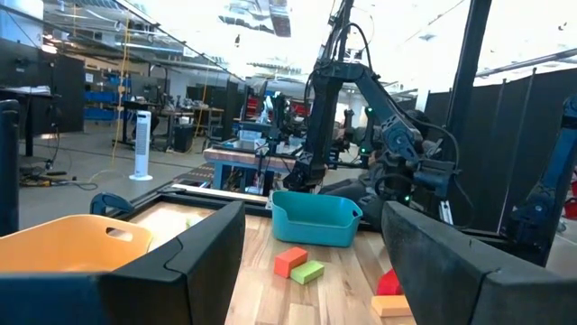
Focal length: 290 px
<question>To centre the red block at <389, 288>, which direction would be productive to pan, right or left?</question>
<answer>right</answer>
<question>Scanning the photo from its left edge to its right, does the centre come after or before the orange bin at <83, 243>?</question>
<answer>after</answer>
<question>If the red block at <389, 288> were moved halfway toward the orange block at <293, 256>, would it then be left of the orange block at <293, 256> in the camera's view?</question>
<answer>no</answer>
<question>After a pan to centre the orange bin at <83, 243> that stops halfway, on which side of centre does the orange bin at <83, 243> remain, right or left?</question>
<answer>left</answer>
